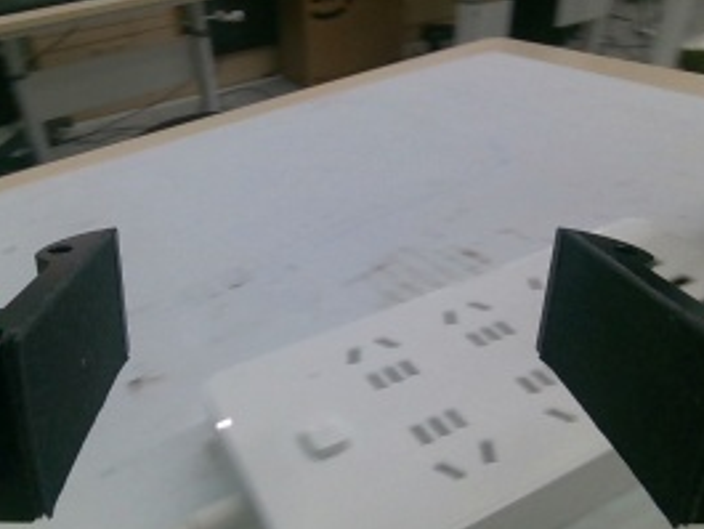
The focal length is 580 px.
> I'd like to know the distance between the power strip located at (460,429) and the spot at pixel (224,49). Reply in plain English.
About 8.6 ft.
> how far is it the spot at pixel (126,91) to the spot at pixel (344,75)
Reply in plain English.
I'd say 3.9 ft.
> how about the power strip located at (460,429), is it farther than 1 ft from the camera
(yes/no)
no
